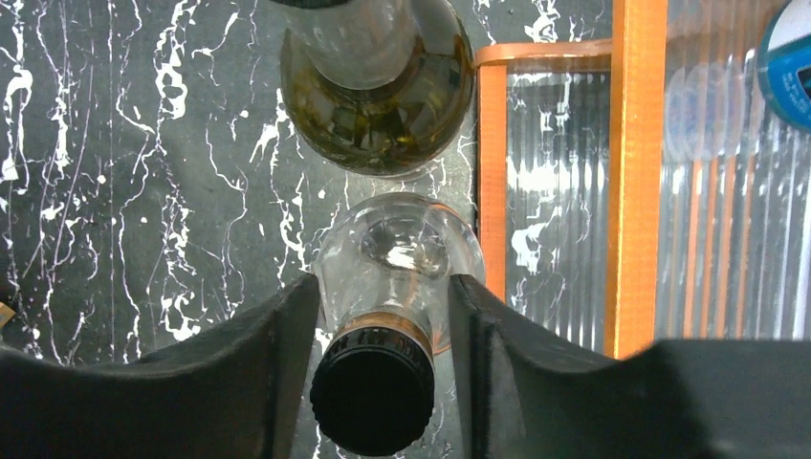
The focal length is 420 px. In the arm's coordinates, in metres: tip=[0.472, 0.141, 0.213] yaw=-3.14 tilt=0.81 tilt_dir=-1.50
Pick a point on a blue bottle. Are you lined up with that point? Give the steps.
Blue bottle: pixel (784, 56)
Going straight down, the gripper lands at: (384, 282)
Error right in the picture: about 0.156 m
Error up in the picture: about 0.086 m
Picture right, in the arm's axes = (cos(yaw), sin(yaw)) = (cos(-3.14), sin(-3.14)) = (-1.000, -0.002)
Picture up, in the arm's axes = (-sin(yaw), cos(yaw)) = (0.002, -1.000)
Move = error right * picture right + error up * picture up = 0.156 * (-1.000, -0.002) + 0.086 * (0.002, -1.000) = (-0.156, -0.086) m
Goal = tip + move = (0.472, 0.141) + (-0.156, -0.086) = (0.316, 0.055) m
Length of the move = sqrt((-0.156)^2 + (-0.086)^2) = 0.178 m
Lined up (within 0.02 m)? 0.178 >= 0.02, so no
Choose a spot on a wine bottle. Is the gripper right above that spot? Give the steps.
Wine bottle: pixel (376, 66)
Going straight down, the gripper lands at: (384, 282)
Error right in the picture: about 0.003 m
Error up in the picture: about 0.063 m
Picture right, in the arm's axes = (cos(yaw), sin(yaw)) = (cos(-3.14), sin(-3.14)) = (-1.000, -0.002)
Picture up, in the arm's axes = (-sin(yaw), cos(yaw)) = (0.002, -1.000)
Move = error right * picture right + error up * picture up = 0.003 * (-1.000, -0.002) + 0.063 * (0.002, -1.000) = (-0.003, -0.063) m
Goal = tip + move = (0.472, 0.141) + (-0.003, -0.063) = (0.469, 0.078) m
Length of the move = sqrt((-0.003)^2 + (-0.063)^2) = 0.063 m
Lined up (within 0.02 m)? 0.063 >= 0.02, so no
